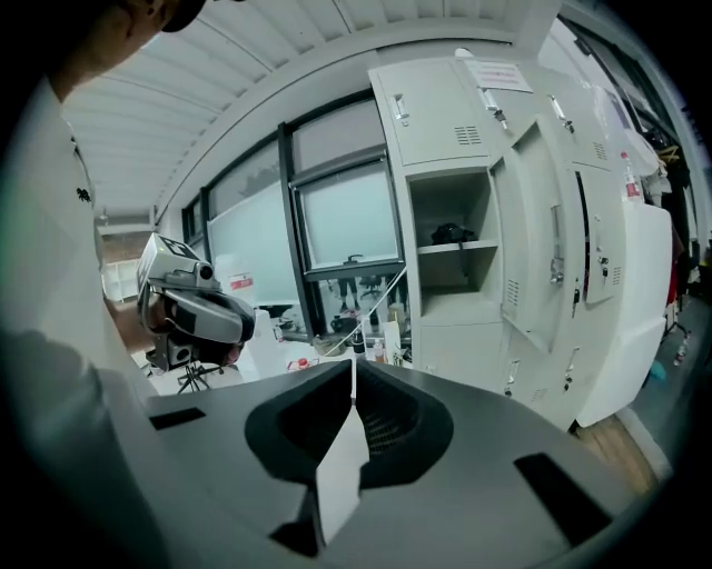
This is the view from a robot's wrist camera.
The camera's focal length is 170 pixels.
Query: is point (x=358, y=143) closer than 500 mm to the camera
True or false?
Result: False
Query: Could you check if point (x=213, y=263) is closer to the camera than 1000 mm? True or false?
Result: False
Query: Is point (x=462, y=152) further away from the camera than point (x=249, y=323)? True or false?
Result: True
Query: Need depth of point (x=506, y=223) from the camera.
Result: 333 mm
